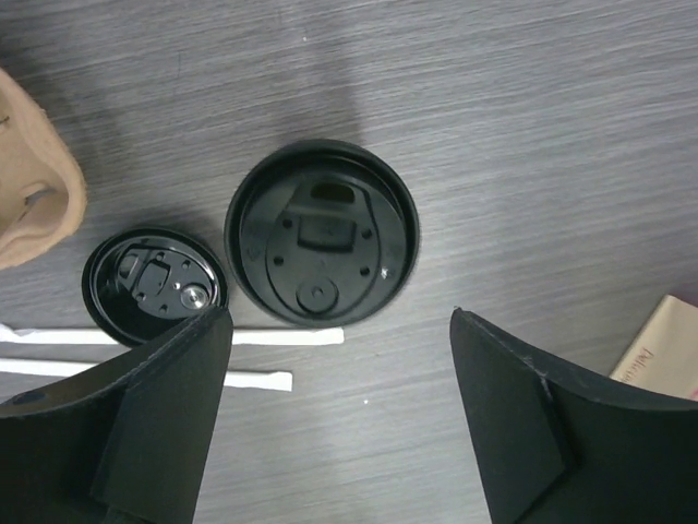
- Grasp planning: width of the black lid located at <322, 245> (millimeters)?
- 85 mm.
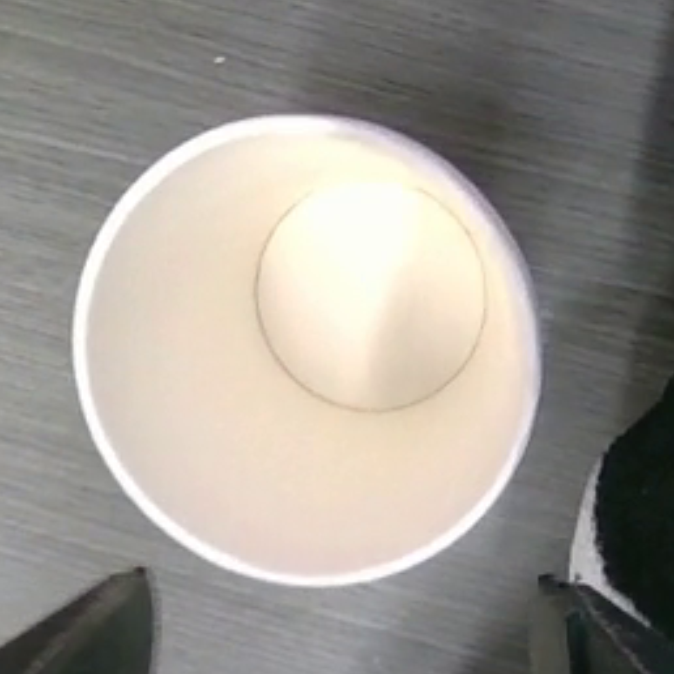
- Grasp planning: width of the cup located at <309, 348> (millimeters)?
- 86 mm.
